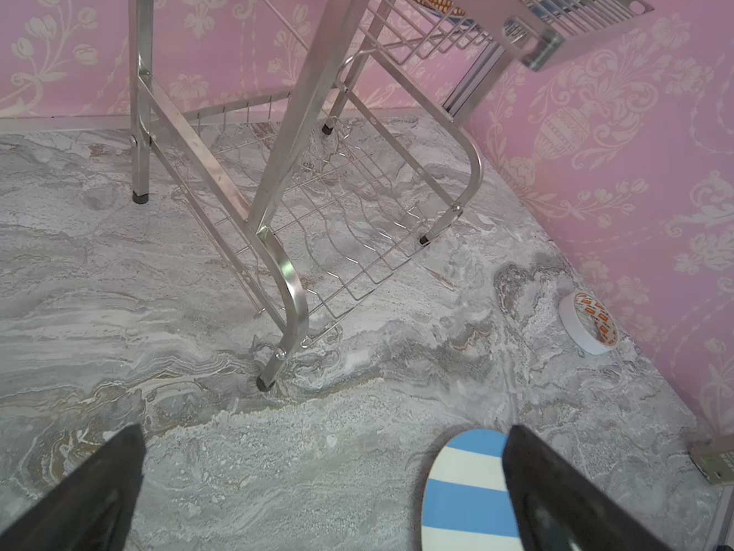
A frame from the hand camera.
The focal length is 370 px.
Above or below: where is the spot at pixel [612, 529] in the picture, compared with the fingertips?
Below.
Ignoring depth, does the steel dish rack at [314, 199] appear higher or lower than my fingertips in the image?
Higher.
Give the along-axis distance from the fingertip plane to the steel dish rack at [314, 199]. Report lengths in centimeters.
41.4cm.
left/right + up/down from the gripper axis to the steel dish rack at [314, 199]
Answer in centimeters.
Left: 0.7cm, then down: 10.2cm.
